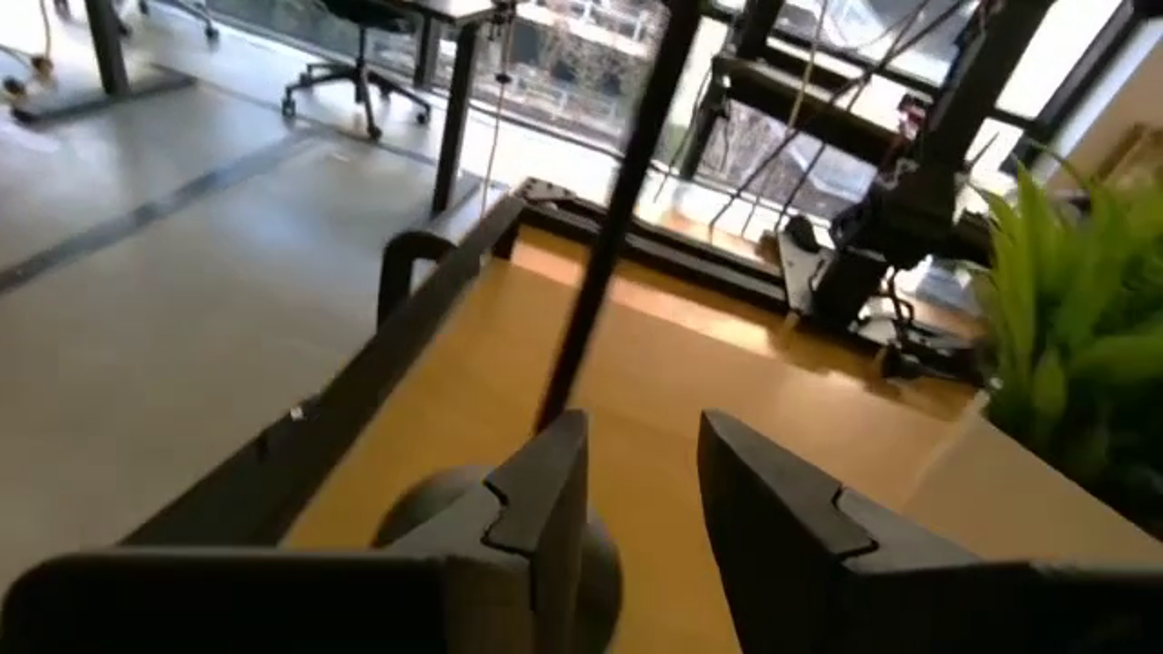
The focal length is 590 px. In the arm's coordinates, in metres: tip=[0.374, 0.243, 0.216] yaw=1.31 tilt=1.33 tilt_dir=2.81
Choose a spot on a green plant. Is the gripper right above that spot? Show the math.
Green plant: pixel (1073, 284)
Spot straight below the gripper: (548, 646)
Error right in the image ≈ 0.114 m
Error up in the image ≈ 0.054 m
Image right, in the arm's axes = (cos(yaw), sin(yaw)) = (cos(1.31), sin(1.31)) = (0.258, 0.966)
Image up, in the arm's axes = (-sin(yaw), cos(yaw)) = (-0.966, 0.258)
Move = error right × image right + error up × image up = 0.114 × (0.258, 0.966) + 0.054 × (-0.966, 0.258) = (-0.023, 0.124) m
Target = tip + move = (0.374, 0.243) + (-0.023, 0.124) = (0.351, 0.367) m
Distance to move = √((-0.023)² + 0.124²) = 0.126 m
Lined up (within 0.02 m)? 0.126 ≥ 0.02, so no
